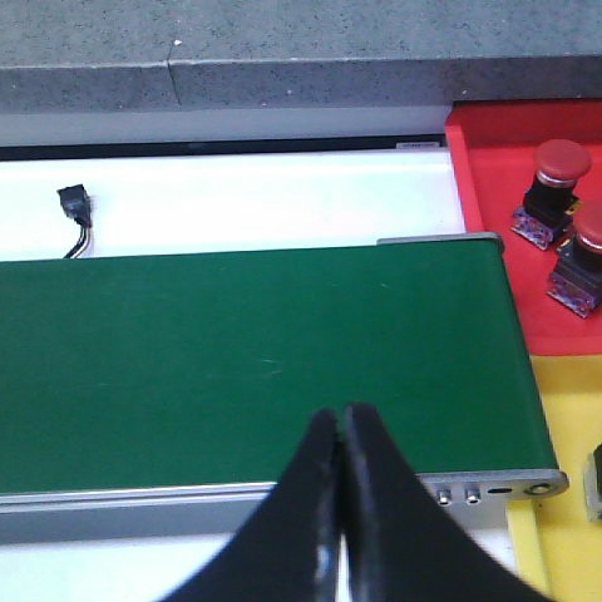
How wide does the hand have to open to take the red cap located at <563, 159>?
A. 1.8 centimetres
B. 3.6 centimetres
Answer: B
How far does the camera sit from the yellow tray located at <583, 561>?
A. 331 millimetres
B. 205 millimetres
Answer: A
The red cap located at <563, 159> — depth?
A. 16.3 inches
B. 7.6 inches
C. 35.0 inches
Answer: A
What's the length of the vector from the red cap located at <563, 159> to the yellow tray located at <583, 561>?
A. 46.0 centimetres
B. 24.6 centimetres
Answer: B
